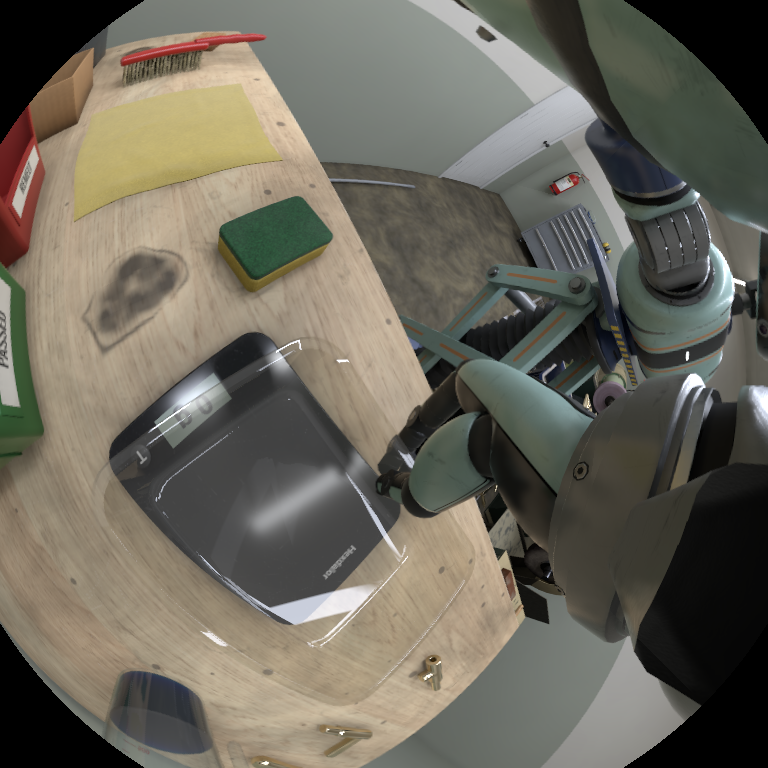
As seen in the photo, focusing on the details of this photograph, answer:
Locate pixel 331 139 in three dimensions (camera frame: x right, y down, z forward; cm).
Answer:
(-31.9, -148.8, 116.6)

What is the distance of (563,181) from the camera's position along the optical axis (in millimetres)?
2043

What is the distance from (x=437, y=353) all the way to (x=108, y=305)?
620 mm

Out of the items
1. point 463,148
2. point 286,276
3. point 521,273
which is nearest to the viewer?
point 286,276

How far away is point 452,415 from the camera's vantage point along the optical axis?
161 mm

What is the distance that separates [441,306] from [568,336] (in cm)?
132.8

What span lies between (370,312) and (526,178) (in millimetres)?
3832

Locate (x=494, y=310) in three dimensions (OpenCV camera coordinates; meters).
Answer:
(0.912, -0.607, 2.071)

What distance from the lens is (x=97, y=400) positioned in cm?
12.9

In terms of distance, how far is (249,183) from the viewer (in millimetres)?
220

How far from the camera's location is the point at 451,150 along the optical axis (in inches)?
64.88

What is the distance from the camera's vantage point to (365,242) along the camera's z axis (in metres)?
1.440

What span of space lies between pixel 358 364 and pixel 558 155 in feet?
12.306

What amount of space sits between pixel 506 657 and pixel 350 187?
3.483 meters

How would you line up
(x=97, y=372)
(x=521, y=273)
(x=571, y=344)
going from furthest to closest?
1. (x=521, y=273)
2. (x=571, y=344)
3. (x=97, y=372)

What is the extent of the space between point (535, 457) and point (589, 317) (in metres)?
0.469

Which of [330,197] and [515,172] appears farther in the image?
[515,172]

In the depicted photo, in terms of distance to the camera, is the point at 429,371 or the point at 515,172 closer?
the point at 429,371

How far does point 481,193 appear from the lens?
8.202 ft

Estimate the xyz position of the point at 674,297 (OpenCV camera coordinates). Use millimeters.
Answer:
(381, -113, 197)

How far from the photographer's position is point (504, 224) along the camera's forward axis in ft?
8.641

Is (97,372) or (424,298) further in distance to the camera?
(424,298)

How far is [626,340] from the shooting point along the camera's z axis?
0.340 metres
